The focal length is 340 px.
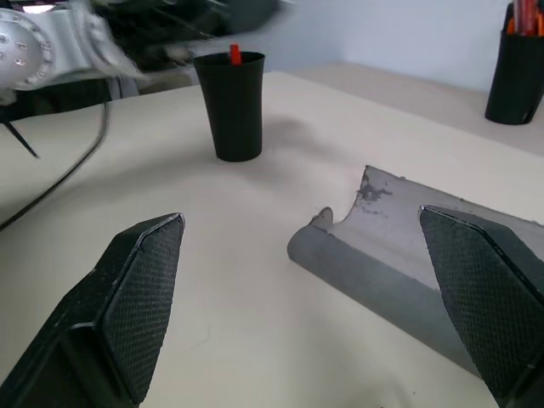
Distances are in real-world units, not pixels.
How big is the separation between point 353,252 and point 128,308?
0.702ft

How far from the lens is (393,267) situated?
0.254 m

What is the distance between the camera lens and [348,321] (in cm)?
21.6

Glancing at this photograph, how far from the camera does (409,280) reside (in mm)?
231

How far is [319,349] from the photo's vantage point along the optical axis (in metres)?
0.200

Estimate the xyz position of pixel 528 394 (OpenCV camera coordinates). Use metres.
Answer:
(0.049, 0.036, 0.063)

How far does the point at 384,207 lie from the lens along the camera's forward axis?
0.316 metres

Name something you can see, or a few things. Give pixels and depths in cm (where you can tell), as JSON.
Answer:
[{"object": "black cup", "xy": [228, 104]}, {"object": "red marker", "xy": [235, 56], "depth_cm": 37.4}]

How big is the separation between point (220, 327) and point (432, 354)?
5.07 inches

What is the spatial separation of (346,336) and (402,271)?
7.3cm

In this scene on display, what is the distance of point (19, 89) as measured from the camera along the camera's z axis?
0.290m

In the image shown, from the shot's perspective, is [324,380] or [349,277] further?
[349,277]

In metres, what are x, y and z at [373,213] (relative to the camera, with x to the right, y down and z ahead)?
(0.098, 0.010, 0.310)

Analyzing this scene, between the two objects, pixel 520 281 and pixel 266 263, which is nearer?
pixel 520 281

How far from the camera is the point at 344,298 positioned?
0.760 ft

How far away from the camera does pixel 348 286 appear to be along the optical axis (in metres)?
0.241

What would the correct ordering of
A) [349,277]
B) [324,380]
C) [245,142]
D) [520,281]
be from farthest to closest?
[245,142], [349,277], [324,380], [520,281]

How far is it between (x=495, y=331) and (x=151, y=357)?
0.072 metres
